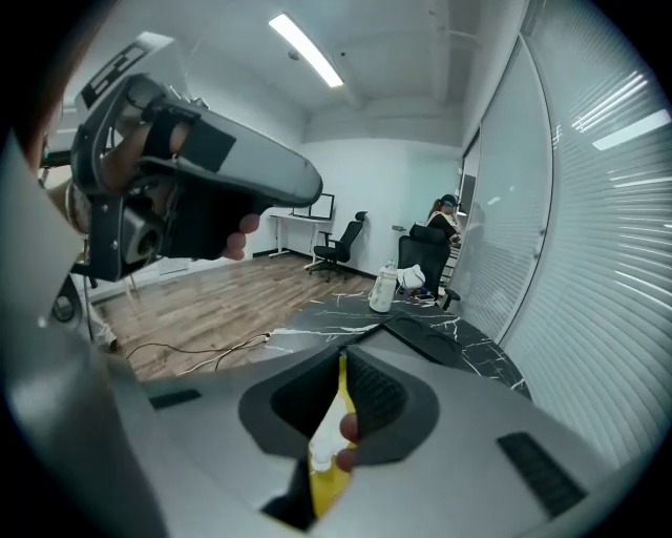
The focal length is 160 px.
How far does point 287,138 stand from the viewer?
2.626 metres

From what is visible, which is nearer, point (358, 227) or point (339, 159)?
point (358, 227)

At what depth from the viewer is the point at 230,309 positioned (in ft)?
4.765

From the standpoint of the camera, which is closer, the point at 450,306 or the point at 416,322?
the point at 416,322

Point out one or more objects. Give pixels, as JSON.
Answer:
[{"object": "yellow packet", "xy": [324, 447]}]

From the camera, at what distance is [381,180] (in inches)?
95.75

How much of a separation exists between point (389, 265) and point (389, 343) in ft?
0.938

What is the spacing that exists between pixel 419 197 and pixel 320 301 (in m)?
2.421

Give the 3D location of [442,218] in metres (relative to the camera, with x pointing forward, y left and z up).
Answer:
(1.432, -1.052, 0.518)

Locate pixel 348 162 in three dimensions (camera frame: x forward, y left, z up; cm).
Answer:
(262.9, -13.2, 197.8)

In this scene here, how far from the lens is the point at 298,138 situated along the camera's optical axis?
111.99 inches

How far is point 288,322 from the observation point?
0.461 meters

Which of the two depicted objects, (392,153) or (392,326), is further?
(392,153)

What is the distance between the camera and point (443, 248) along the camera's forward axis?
54.95 inches

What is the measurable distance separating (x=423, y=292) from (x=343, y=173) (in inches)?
99.93

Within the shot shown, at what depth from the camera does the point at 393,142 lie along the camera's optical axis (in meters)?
2.195

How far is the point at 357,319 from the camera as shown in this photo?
0.528m

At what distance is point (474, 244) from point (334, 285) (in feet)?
6.371
